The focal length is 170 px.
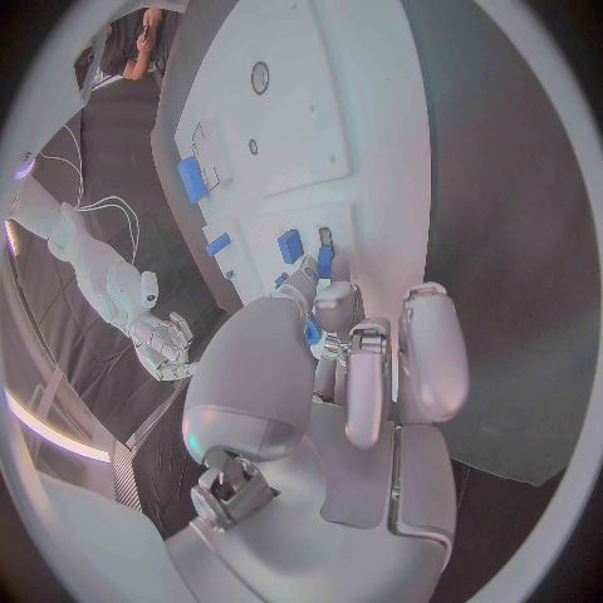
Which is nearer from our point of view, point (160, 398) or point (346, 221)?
point (346, 221)

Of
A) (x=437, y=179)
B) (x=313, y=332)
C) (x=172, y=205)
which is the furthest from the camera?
(x=172, y=205)

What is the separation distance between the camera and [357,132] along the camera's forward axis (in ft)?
0.274

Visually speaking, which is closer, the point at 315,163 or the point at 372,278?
the point at 315,163

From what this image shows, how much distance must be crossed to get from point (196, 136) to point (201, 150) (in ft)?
0.058

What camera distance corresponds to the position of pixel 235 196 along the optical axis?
0.199 m

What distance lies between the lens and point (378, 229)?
111 millimetres

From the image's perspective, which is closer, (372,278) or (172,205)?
(372,278)

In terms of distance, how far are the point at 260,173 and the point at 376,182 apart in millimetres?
110

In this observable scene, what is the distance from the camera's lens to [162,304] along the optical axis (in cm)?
89.9

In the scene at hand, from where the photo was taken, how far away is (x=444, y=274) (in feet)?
0.321

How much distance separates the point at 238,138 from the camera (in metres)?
0.139

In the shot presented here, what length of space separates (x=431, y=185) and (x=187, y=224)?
58.7 cm

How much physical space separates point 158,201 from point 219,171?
3.389 feet

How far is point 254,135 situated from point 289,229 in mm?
82

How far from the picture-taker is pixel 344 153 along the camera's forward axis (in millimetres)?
91

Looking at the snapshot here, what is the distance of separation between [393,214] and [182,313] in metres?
1.324

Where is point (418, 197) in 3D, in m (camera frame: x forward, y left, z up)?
(0.083, -0.071, 0.052)

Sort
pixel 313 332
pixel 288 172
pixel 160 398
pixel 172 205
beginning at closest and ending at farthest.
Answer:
pixel 288 172, pixel 313 332, pixel 172 205, pixel 160 398

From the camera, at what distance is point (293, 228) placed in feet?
0.514

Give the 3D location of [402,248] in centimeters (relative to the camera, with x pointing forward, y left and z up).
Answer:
(10.6, -6.9, 3.2)

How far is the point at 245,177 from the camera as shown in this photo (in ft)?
0.540

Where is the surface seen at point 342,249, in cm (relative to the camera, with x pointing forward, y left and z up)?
(13.3, -3.1, 3.6)
